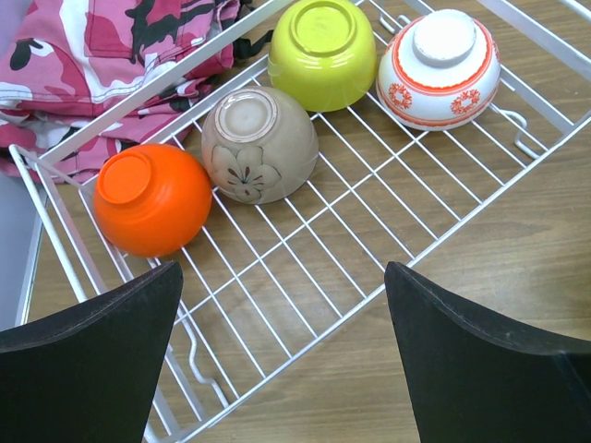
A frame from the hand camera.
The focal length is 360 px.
**Question:** Is an orange bowl in the frame?
**Answer:** yes

**Question:** Tell me how far into the scene the white bowl sits, measured from the camera. Use cm. Use a full sentence. Don't guess: give 'N/A' if it isn't shown.
**Answer:** The scene depth at the white bowl is 30.0 cm.

**Question:** Locate the tan bowl with one point. Don't guess: give 'N/A' if it isn't shown.
**Answer:** [260, 143]

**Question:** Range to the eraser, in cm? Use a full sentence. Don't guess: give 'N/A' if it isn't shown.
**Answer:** N/A

**Question:** Let me know the depth of the green bowl. Use cm. Use a full sentence. Don't guess: give 'N/A' if it isn't shown.
**Answer:** From the look of it, the green bowl is 31.6 cm from the camera.

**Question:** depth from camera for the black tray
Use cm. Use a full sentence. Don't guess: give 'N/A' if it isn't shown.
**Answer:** N/A

